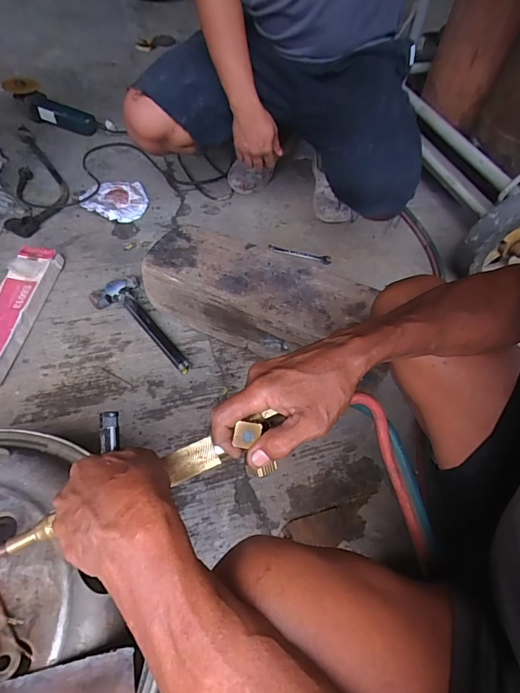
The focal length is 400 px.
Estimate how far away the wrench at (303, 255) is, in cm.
100.2
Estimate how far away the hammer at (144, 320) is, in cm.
81.6
